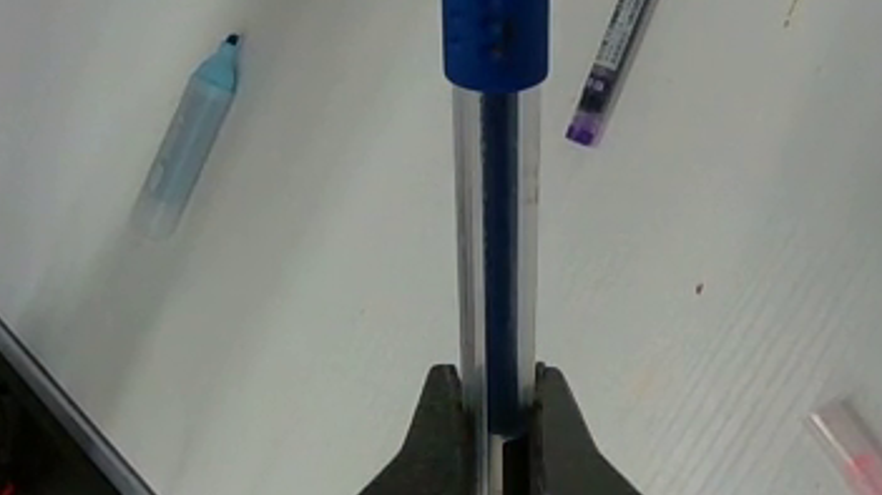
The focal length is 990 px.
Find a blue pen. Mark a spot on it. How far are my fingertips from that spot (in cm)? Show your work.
Where the fingertips would meet: pixel (505, 393), depth ≈ 14.9 cm
Blue pen: pixel (207, 96), depth ≈ 45.3 cm
Forward = object depth - fingertip depth = 45.3 - 14.9 = 30.4 cm
Right of the fingertips ≈ -14.2 cm
Down from the fingertips ≈ -9.5 cm
Total distance = sqrt(forward^2 + right^2 + down^2) = sqrt(30.4^2 + (-14.2)^2 + (-9.5)^2) = 34.9 cm
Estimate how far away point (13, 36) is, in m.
0.56
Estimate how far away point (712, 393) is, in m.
0.32
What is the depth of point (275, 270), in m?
0.43
